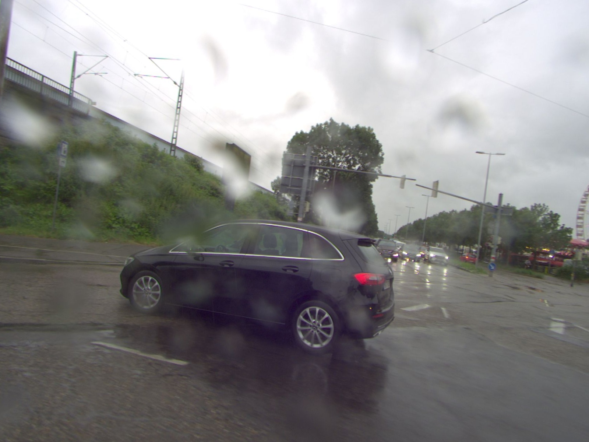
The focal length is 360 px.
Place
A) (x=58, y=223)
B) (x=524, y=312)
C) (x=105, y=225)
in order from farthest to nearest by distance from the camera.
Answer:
(x=105, y=225) > (x=58, y=223) > (x=524, y=312)

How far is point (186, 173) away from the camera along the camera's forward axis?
88.2 feet

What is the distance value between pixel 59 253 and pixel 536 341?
12.3 metres

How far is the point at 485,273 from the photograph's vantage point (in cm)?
3124

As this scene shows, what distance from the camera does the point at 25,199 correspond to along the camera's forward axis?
15.2 metres

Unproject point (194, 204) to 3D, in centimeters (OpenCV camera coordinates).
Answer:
(-586, -92, 2129)

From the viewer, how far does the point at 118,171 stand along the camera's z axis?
18.6 metres

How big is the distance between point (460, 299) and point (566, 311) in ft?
10.6

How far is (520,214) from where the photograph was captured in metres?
49.2

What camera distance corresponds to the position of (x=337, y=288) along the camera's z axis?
4210 millimetres

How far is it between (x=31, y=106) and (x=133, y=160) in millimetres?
5067

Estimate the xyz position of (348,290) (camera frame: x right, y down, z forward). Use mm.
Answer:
(633, 782, 4216)

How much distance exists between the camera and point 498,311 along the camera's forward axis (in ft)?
31.6

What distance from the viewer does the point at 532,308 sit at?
10.9m

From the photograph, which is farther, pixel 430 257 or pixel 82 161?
pixel 430 257

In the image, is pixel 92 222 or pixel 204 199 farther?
pixel 204 199

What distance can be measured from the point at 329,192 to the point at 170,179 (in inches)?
1065

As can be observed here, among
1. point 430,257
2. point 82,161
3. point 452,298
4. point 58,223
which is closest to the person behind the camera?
point 452,298

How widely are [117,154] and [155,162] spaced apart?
335 centimetres

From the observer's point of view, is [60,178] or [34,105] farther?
[34,105]

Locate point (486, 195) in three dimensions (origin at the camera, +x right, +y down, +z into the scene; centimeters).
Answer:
(1701, -222, 3232)

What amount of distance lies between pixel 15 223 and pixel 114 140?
8504 millimetres

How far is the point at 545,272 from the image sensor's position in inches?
2029
